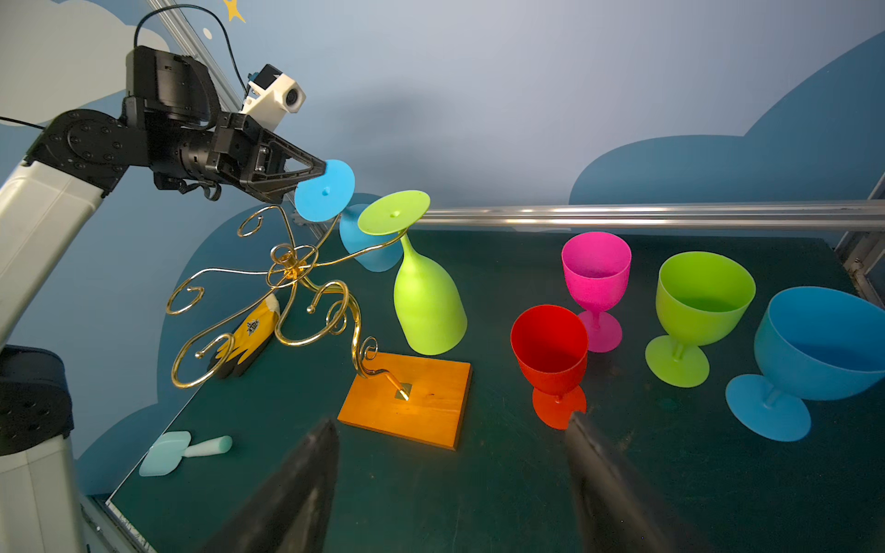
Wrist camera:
1. Would the pink goblet @ (597, 256) have to move leftward in the picture to reach its centre?
yes
2. Turning the picture 90 degrees clockwise into portrait, which half would hold the pink goblet @ (597, 256), the top or bottom?
bottom
3. Suppose a robot must pull the green goblet @ (705, 285), not push it, so it lines up with the image centre. Which side of the green goblet @ (705, 285) should the gripper hold, left or right?
left
